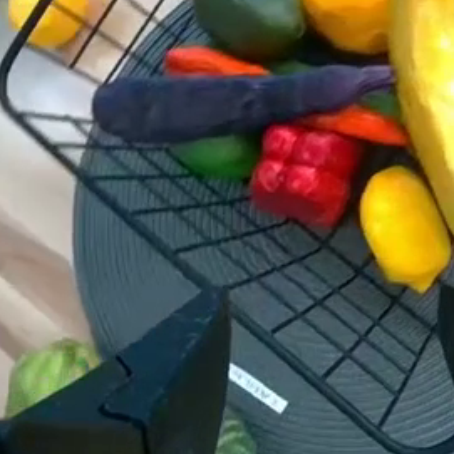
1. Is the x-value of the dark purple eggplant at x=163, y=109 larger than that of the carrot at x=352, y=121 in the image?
no
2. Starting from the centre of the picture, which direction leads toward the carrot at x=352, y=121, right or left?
right
